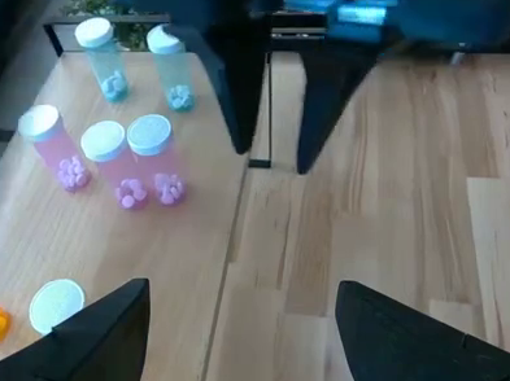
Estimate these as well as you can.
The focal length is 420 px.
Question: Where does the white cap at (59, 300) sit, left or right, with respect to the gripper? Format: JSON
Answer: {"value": "left"}

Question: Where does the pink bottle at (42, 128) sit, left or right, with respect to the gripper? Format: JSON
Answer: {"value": "left"}

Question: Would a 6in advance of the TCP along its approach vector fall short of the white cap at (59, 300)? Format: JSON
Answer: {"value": false}

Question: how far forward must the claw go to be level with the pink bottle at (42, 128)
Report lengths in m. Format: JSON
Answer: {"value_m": 0.169}

